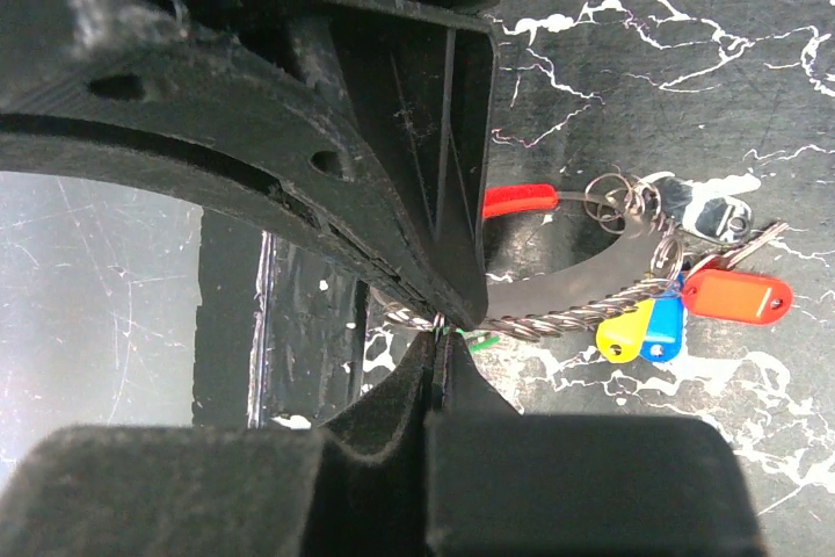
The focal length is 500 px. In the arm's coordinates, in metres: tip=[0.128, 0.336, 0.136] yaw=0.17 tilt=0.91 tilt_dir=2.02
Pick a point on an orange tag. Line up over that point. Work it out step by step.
Orange tag: pixel (725, 295)
Going straight down, the gripper lands at: (521, 315)
Error right in the picture ≈ 0.093 m
Error up in the picture ≈ 0.012 m
Picture right, in the arm's axes = (cos(yaw), sin(yaw)) = (cos(0.17), sin(0.17)) = (0.986, 0.169)
Picture up, in the arm's axes = (-sin(yaw), cos(yaw)) = (-0.169, 0.986)
Move = error right × picture right + error up × picture up = 0.093 × (0.986, 0.169) + 0.012 × (-0.169, 0.986) = (0.090, 0.028) m
Target = tip + move = (0.128, 0.336) + (0.090, 0.028) = (0.218, 0.364) m
Distance to move = √(0.090² + 0.028²) = 0.094 m
Lined up to begin with (within 0.02 m)? 0.094 ≥ 0.02, so no
